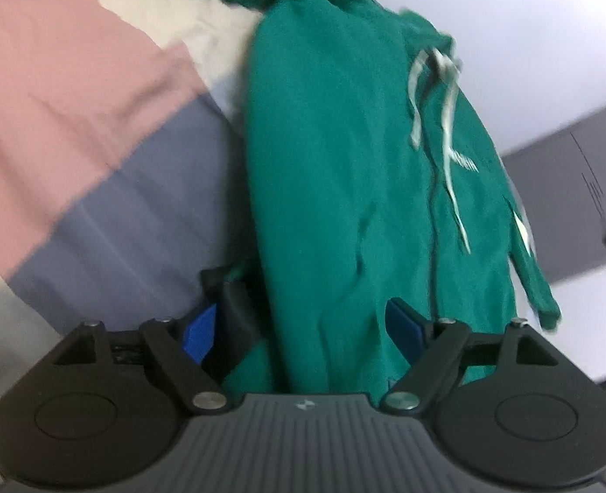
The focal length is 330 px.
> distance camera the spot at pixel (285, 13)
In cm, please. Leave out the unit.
25.1
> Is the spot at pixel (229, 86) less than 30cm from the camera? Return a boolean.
True
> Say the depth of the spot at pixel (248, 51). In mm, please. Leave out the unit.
233
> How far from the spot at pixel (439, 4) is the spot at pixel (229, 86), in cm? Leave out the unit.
143.1
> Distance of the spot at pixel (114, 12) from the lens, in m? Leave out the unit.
0.153
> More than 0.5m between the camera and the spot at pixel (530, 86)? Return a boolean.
True
